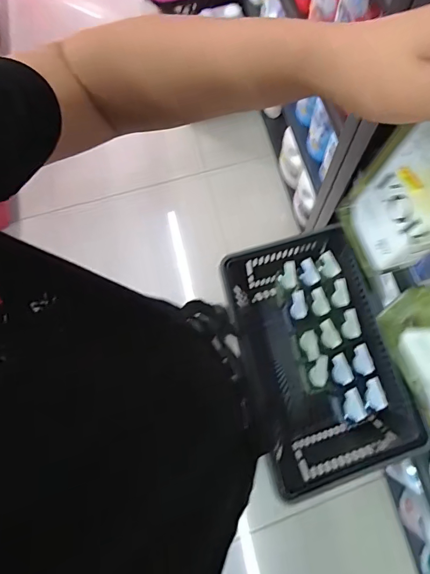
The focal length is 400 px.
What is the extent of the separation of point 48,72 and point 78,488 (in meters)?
0.351

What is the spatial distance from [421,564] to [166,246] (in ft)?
4.383

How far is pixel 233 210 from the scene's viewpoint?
1712mm

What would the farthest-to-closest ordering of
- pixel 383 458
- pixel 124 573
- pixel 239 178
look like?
pixel 239 178 > pixel 383 458 > pixel 124 573

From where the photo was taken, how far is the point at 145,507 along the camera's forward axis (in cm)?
42.6

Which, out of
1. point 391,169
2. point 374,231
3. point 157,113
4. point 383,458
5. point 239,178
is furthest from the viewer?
point 239,178

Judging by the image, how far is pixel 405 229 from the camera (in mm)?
260

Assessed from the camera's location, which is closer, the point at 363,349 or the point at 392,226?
the point at 392,226

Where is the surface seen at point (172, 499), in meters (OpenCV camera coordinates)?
(-0.030, 0.175, 0.430)

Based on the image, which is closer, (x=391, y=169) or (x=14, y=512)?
(x=391, y=169)

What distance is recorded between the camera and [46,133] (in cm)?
31.4

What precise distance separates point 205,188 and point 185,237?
0.780 ft

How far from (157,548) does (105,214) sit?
58.40 inches

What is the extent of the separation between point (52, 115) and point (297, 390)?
949 millimetres

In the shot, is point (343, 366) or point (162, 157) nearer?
point (343, 366)

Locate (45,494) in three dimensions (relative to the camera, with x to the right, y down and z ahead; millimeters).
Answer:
(-132, 157, 420)

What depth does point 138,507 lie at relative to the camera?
1.396 feet

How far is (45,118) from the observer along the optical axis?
12.02 inches

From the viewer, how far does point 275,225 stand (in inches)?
66.35

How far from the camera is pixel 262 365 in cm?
118.9

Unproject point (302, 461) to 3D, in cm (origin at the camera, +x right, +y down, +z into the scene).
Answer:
(19.9, 34.6, 95.5)

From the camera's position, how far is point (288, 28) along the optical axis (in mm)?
220

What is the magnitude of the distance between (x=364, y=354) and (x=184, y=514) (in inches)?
22.72
